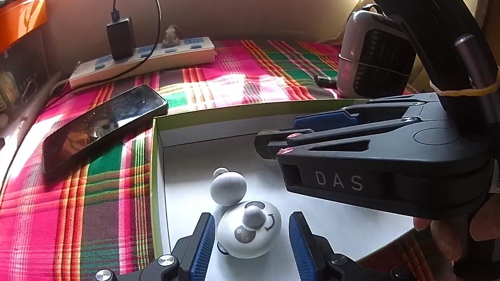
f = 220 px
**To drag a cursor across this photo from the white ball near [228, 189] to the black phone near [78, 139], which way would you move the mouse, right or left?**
left

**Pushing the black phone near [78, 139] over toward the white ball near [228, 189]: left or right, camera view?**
right

